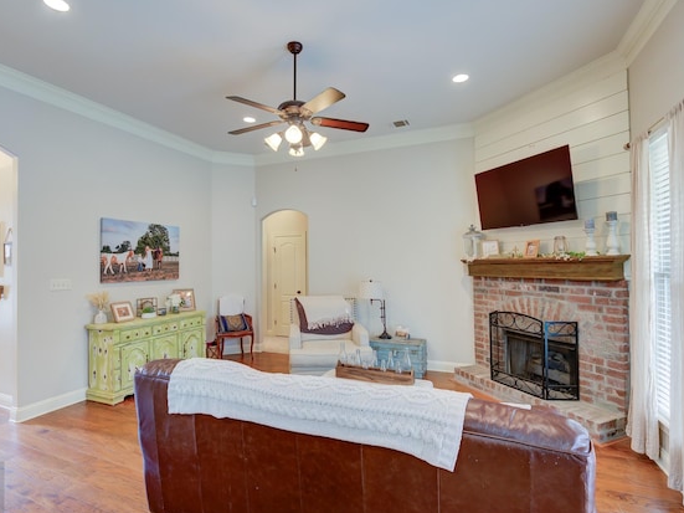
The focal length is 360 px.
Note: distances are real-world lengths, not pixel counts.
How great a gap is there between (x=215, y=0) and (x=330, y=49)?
0.94 m

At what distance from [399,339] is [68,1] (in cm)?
442

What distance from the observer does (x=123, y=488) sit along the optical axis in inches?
89.9

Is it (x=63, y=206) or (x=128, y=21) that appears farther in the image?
(x=63, y=206)

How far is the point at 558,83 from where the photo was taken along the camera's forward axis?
3.61 metres

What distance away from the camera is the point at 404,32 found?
279cm

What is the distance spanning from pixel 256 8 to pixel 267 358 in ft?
14.6

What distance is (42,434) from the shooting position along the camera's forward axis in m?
3.00

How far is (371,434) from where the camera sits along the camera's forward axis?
4.37 ft

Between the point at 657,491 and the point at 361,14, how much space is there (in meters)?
3.66

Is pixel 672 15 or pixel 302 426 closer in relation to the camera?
pixel 302 426

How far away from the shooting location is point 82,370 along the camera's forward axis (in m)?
3.76

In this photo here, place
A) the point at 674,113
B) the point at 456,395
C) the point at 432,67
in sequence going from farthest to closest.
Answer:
1. the point at 432,67
2. the point at 674,113
3. the point at 456,395

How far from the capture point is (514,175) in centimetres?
389

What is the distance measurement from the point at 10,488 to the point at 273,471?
2.10 meters

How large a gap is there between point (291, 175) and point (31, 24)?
345 centimetres

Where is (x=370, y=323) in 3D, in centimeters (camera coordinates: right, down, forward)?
(39, 94, 510)

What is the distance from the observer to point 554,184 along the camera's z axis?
11.6 ft

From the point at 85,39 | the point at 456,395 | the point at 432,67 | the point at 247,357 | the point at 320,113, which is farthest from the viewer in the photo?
the point at 247,357

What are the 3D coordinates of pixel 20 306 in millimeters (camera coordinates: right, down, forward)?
(-2975, 459, 3260)

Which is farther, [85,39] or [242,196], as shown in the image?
[242,196]

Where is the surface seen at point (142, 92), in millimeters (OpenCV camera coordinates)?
(-2028, -1659, 3613)

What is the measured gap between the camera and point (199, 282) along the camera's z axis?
17.4ft
